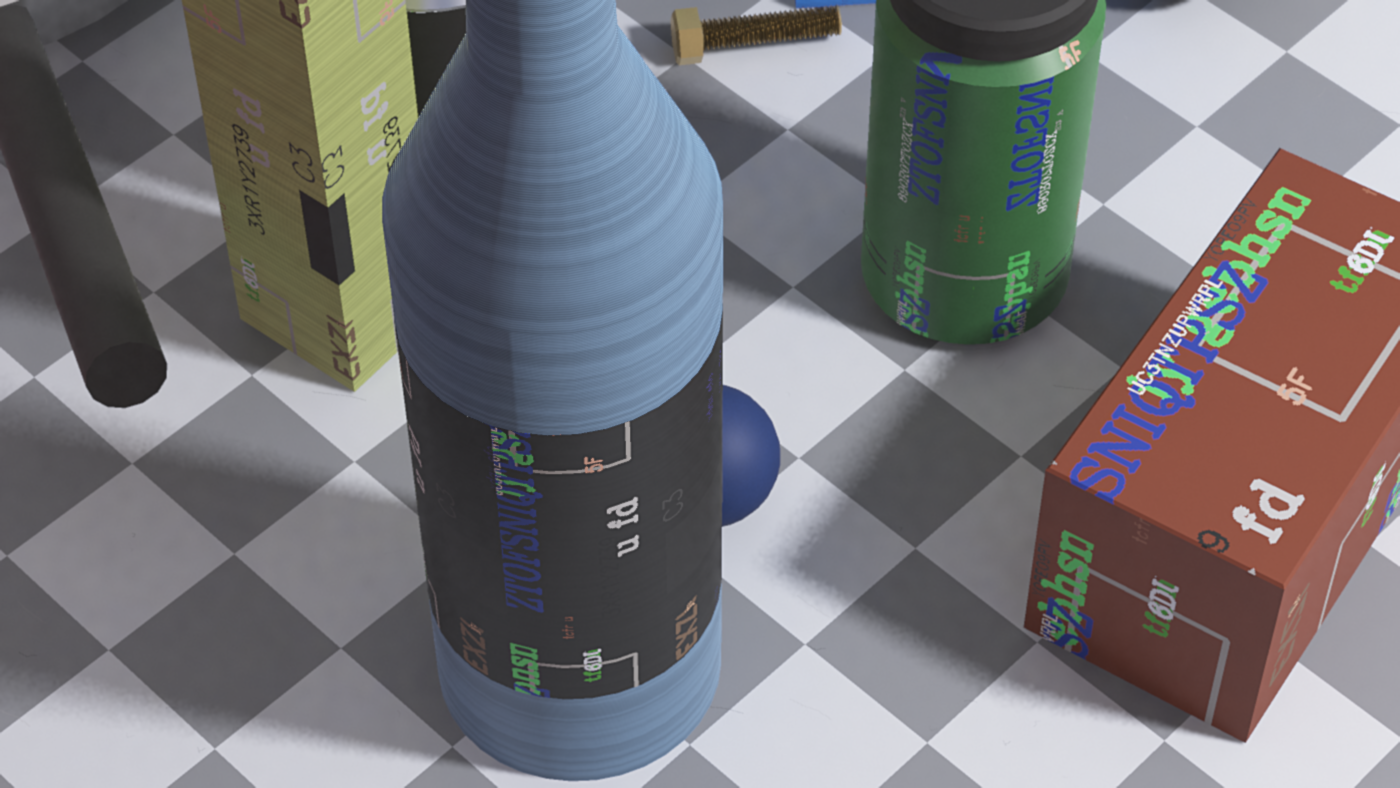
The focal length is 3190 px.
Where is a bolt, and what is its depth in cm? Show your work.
Location: (747, 29)
Endpoints: (672, 37), (841, 20)
Apparent span = √((841 − 672)² + (37 − 20)²) = 170 px
Physical span ≈ 5.4 cm
Distance from the camera = focal length × physical span / apparent span = 3190 × 5.4 / 170 = 101.3 cm
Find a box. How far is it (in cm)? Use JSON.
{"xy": [1234, 456], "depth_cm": 80.5}
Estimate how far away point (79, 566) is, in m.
0.88
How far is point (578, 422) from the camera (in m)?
0.71
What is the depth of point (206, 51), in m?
0.83
